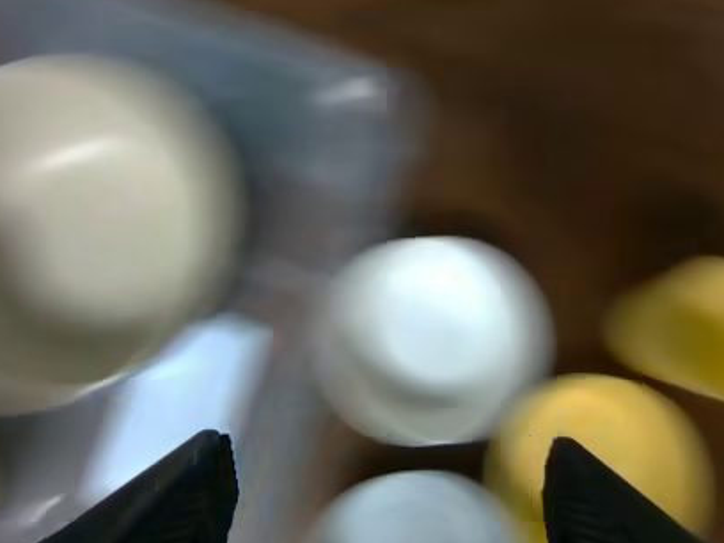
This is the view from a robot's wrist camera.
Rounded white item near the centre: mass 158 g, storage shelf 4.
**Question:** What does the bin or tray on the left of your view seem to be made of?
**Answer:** Clear plastic

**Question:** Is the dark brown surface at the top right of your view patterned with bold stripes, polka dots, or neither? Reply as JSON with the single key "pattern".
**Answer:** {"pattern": "neither"}

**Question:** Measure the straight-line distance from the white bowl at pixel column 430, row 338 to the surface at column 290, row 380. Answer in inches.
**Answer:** approximately 3.7in

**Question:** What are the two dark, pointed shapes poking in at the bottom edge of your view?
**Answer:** Your gripper's fingers

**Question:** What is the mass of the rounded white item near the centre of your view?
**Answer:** The rounded white item near the centre has a mass of 158 g.

